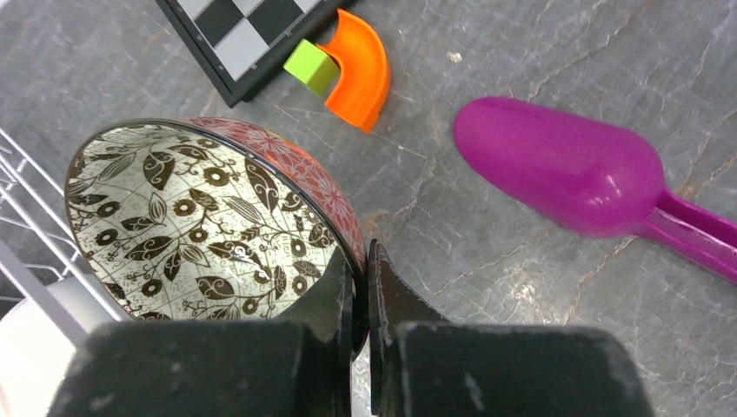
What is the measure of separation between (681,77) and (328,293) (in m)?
0.245

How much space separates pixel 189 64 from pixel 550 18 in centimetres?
28.1

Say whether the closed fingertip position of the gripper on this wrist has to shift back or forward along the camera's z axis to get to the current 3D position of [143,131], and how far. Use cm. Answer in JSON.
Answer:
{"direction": "back", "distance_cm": 2.9}

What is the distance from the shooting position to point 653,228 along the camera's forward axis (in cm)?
19.0

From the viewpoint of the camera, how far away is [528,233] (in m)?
0.227

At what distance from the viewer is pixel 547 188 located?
20.4cm

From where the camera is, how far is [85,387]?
31mm

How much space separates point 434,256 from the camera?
0.242 m

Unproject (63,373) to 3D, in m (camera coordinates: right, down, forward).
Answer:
(-0.166, 0.089, 0.203)

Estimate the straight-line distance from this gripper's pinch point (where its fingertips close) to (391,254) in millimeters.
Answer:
103

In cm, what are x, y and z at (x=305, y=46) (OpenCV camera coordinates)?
(-4.2, -11.3, 25.9)

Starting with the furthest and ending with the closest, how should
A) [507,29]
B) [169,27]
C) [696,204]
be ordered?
[169,27], [507,29], [696,204]

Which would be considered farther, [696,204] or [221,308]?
[696,204]

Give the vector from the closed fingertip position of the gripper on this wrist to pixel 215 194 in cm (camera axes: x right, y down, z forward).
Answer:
(-6.3, -2.3, 1.0)

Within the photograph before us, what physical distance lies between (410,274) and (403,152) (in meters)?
0.082

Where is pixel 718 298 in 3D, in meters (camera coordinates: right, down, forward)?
(0.185, 0.047, 0.196)

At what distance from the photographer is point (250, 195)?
15.9cm

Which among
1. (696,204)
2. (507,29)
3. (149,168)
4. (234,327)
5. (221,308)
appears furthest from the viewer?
(507,29)

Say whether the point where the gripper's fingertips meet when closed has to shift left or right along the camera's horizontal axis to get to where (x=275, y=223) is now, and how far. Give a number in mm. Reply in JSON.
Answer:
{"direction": "left", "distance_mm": 38}

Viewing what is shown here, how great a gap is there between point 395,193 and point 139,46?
0.278m

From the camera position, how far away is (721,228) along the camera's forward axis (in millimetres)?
180

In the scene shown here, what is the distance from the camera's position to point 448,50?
0.836 feet

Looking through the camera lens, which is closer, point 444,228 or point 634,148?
point 634,148

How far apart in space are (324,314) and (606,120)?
22.1 centimetres

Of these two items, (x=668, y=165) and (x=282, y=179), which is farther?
(x=668, y=165)

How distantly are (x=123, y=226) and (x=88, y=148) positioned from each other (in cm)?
4.1

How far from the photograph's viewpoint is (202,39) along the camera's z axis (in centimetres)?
29.2
